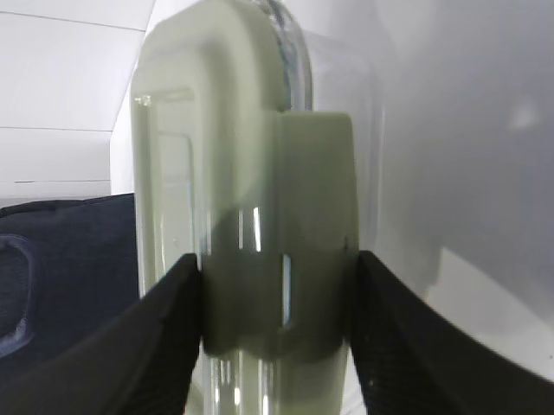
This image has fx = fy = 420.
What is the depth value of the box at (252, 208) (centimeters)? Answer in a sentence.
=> The camera is 9.7 cm from the box at (252, 208).
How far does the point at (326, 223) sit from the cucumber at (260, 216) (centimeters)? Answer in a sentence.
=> This photo doesn't show any cucumber.
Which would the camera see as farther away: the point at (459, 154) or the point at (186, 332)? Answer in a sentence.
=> The point at (459, 154) is farther.
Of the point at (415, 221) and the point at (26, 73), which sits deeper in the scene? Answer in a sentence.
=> The point at (26, 73) is further away.
